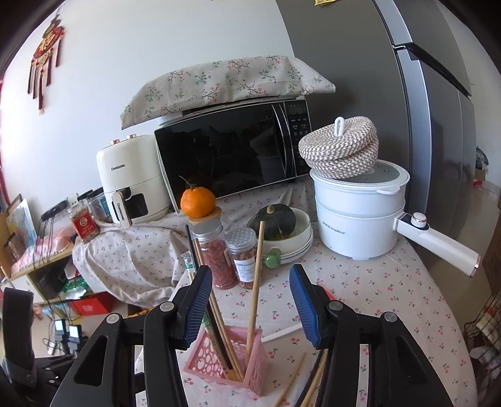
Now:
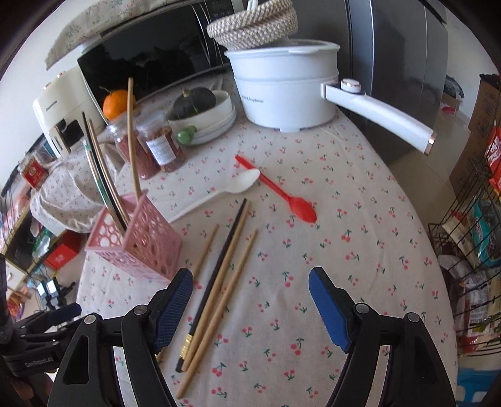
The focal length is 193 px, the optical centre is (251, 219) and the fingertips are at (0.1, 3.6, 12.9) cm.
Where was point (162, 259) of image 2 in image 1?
[258, 382]
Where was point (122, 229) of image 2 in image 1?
[222, 356]
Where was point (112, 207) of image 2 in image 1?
[213, 332]
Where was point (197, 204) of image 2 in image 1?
[285, 332]
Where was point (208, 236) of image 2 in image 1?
[296, 362]
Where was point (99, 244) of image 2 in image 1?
[196, 365]
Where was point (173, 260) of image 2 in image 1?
[263, 380]
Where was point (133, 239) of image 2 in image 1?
[250, 378]
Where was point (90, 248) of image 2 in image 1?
[188, 370]
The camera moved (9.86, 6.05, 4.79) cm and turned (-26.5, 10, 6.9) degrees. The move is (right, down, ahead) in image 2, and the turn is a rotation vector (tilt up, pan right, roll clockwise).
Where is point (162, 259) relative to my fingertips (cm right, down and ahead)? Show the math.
Match in image 1: (258, 382)
Lens distortion: too large to triangulate
Estimated depth ≈ 21.5 cm
Right of the camera ≈ -11.0 cm
Down from the camera ≈ 4.9 cm
Offset = (right, down, depth) - fingertips = (-11.0, 4.9, 21.5) - (0.1, 3.6, 12.9) = (-11.1, 1.3, 8.6) cm
Between the fingers? no
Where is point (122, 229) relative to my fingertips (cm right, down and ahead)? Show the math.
Match in image 1: (222, 356)
Lens distortion: too large to triangulate
Estimated depth ≈ 20.4 cm
Right of the camera ≈ -16.3 cm
Down from the camera ≈ 1.2 cm
Offset = (right, down, depth) - fingertips = (-16.3, 1.2, 20.4) - (0.1, 3.6, 12.9) = (-16.4, -2.4, 7.5) cm
Between the fingers? no
